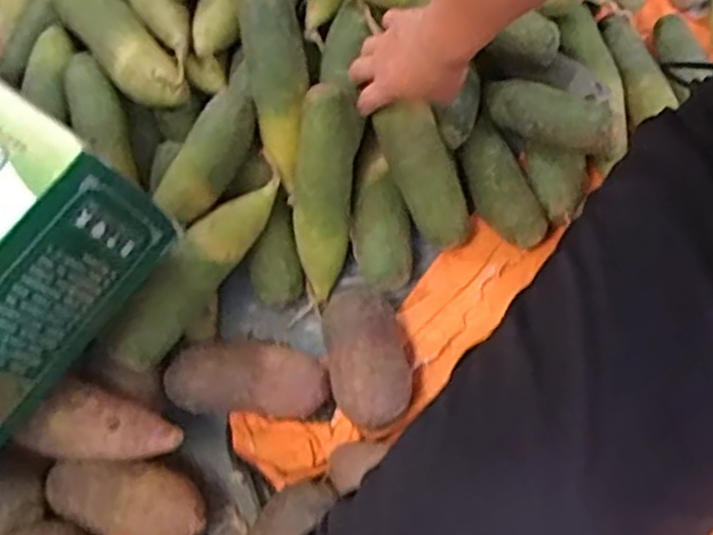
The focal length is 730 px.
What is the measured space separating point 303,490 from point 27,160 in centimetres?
31.9

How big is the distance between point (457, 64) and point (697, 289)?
1.017 ft

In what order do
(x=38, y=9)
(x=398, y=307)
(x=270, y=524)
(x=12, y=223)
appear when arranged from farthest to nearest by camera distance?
(x=38, y=9)
(x=398, y=307)
(x=270, y=524)
(x=12, y=223)

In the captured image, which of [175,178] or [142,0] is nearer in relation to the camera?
[175,178]

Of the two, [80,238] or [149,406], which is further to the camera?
[149,406]

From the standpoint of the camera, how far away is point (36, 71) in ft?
2.657

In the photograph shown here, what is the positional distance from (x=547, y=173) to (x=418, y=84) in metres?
0.208

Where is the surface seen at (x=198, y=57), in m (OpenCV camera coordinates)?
(-0.156, -0.213, 0.760)

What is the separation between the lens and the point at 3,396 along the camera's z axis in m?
0.551

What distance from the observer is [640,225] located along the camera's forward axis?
0.352 meters

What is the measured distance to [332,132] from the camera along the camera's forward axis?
2.278ft

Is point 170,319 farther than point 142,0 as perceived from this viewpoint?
No

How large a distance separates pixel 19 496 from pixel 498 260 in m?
0.476

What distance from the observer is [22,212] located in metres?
0.489

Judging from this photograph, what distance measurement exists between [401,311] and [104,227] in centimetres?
30.3

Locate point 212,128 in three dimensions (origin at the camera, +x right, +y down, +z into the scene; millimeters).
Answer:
(-134, -133, 716)

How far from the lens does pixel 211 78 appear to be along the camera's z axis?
0.777 m

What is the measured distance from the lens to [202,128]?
718 millimetres

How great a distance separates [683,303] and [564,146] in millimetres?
401

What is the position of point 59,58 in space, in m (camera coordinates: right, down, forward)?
(-0.308, -0.221, 0.811)

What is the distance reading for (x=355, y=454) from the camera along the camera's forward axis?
24.54 inches

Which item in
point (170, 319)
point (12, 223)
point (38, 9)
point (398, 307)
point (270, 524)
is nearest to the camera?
point (12, 223)

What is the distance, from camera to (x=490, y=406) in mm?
311
